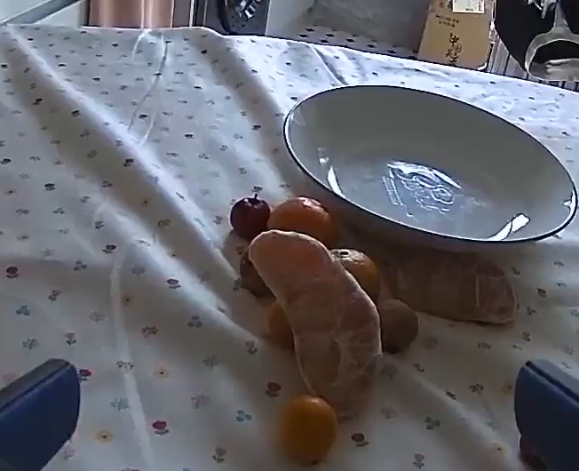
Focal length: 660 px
Need depth of point <313, 292> from the camera.
[A] 65.2 cm [B] 44.7 cm [C] 21.0 cm [D] 30.6 cm
D
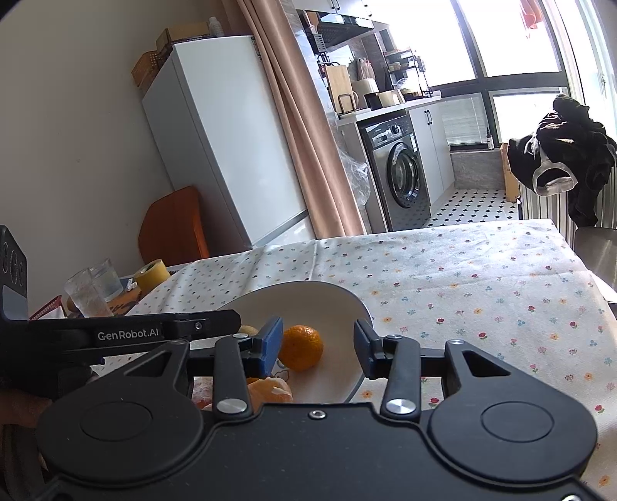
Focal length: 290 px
Need depth of point <363, 281> from the camera.
[A] 141.6 cm [B] 16.9 cm [C] 69.8 cm [D] 34.4 cm
D
